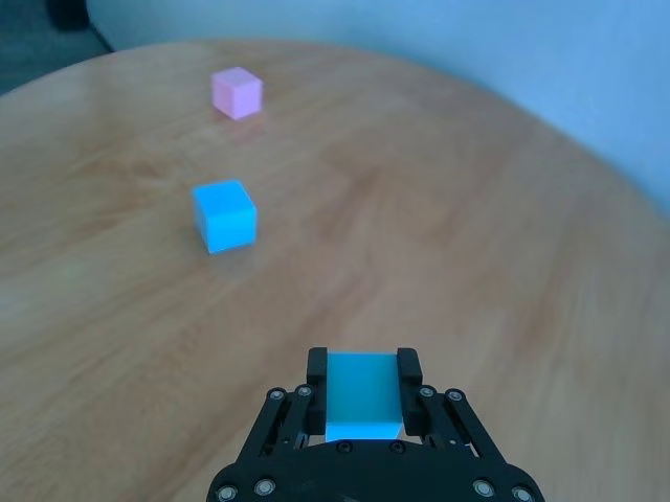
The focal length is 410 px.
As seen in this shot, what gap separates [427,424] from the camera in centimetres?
13.3

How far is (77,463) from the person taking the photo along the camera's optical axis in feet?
0.56

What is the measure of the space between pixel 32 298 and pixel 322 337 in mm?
157

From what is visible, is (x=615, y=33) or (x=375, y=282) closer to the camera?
(x=375, y=282)

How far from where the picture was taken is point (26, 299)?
21.7 cm

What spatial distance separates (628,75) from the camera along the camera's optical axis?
1.317 feet

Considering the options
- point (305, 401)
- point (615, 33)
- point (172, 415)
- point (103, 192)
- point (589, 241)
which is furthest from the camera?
point (615, 33)

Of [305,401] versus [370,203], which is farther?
[370,203]

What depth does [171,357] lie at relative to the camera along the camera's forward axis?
210 millimetres

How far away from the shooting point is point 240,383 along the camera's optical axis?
0.21 metres

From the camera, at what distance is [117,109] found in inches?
13.67

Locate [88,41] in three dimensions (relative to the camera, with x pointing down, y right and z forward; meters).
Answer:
(-1.024, -1.189, 1.971)

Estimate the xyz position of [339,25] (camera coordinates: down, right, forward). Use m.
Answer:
(-0.382, 0.008, 0.688)

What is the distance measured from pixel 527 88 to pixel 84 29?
7.653 ft

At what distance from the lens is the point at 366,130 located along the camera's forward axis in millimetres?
395

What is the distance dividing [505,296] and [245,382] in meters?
0.18

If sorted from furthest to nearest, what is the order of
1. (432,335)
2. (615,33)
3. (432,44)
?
(432,44)
(615,33)
(432,335)

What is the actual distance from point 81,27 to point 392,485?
258.3cm

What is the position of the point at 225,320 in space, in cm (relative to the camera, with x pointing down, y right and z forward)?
(3.7, -6.1, 23.0)

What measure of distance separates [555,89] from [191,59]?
1.308ft

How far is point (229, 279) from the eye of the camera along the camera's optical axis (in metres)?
0.25

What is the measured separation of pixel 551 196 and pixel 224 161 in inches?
11.32

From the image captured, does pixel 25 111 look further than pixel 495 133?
No
